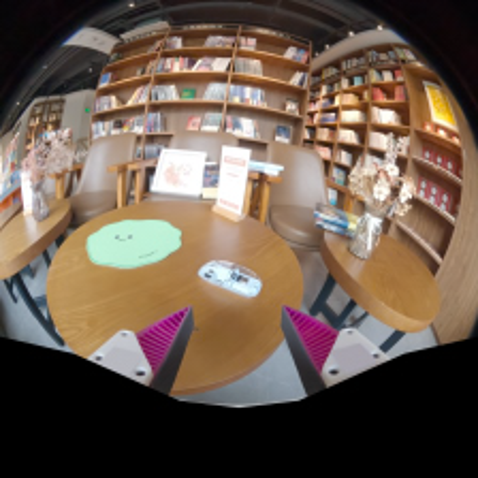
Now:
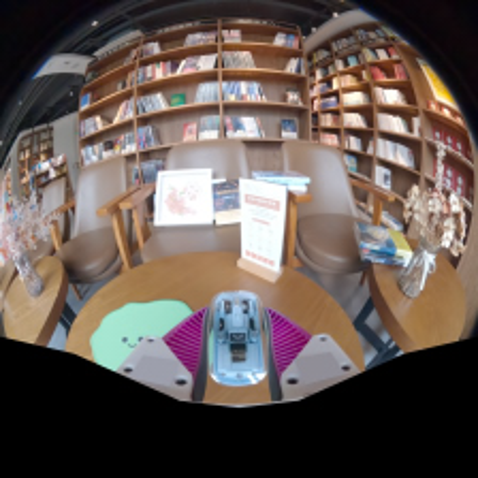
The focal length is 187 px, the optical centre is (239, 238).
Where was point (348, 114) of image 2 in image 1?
[344, 130]
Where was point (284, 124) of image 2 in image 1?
[279, 130]
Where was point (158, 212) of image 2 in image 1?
[157, 180]
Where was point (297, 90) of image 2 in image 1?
[297, 101]
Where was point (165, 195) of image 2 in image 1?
[164, 168]
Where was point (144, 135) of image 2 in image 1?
[152, 120]
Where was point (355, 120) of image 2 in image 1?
[348, 136]
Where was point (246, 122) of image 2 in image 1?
[244, 123]
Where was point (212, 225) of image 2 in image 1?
[199, 197]
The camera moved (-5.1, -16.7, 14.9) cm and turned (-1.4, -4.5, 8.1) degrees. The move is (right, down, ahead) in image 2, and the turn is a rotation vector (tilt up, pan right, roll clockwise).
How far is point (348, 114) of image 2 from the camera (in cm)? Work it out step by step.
Match in image 1: (344, 130)
Lens distortion: too large to triangulate
Depth ≈ 191.1 cm
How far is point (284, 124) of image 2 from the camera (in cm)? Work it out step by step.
Match in image 1: (279, 130)
Lens distortion: too large to triangulate
Depth ≈ 164.8 cm
